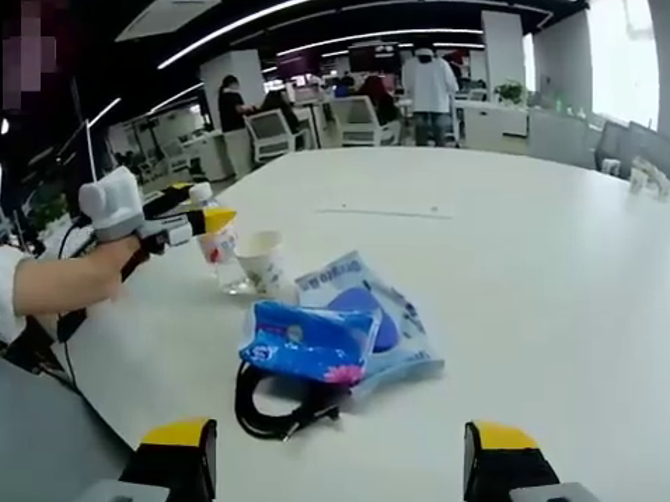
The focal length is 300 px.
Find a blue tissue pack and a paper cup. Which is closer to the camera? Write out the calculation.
Blue tissue pack: at (321, 345), depth ≈ 29.9 cm
Paper cup: at (262, 262), depth ≈ 38.0 cm
Depths: 29.9 < 38.0
Answer: blue tissue pack
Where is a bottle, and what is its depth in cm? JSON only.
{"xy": [216, 244], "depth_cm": 39.0}
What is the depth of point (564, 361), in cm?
25.9
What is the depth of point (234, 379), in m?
0.324
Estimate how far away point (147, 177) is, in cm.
446.3
